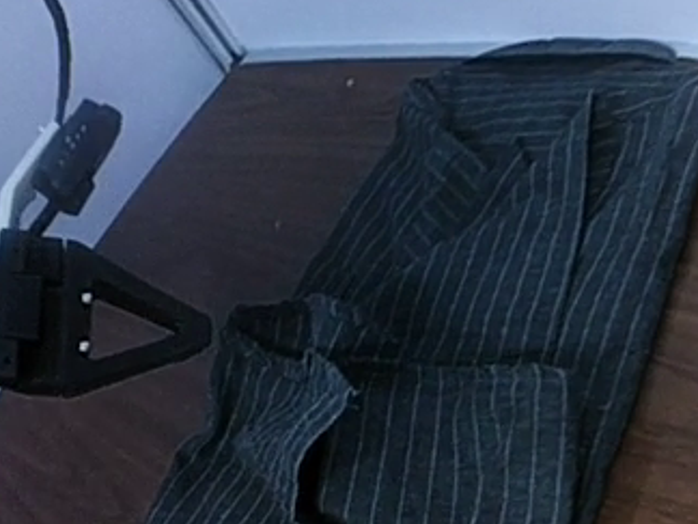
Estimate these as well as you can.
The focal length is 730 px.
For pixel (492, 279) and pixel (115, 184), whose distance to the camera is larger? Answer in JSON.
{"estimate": "pixel (115, 184)"}
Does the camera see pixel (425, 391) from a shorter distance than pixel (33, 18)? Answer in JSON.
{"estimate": true}
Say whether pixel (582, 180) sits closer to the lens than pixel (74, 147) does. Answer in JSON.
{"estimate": false}
